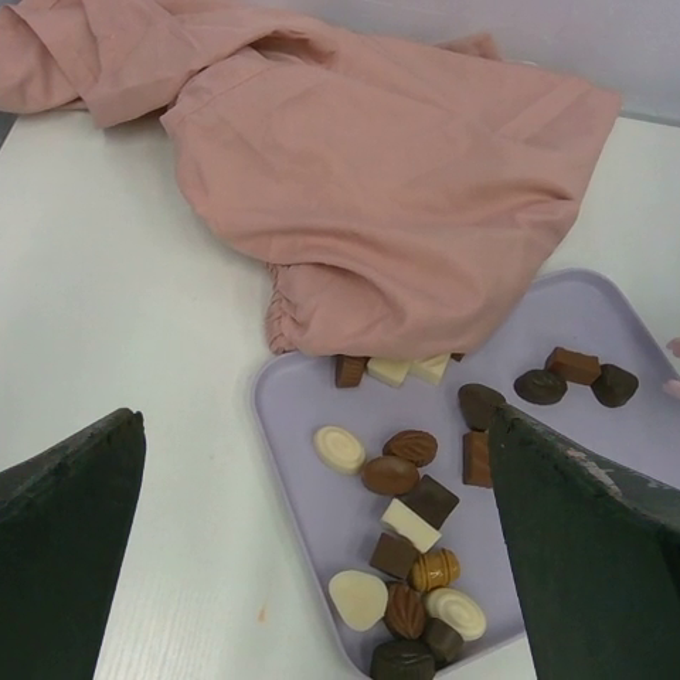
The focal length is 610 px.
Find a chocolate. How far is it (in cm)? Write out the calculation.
Pixel: (540, 386)
Opposite edges: (520, 377), (562, 398)
Size in pixels = √((562 - 520)² + (398 - 377)²) = 47 px
Physical size ≈ 3.3 cm
Distance = focal length · physical size / size in pixels = 610 · 3.3 / 47 = 42.8 cm
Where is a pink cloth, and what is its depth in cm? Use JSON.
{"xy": [386, 156], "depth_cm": 47.3}
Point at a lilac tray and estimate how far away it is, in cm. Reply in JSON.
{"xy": [652, 435], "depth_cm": 43.9}
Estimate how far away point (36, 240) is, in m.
0.468
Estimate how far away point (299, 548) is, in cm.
37.9
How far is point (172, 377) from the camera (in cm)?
42.6
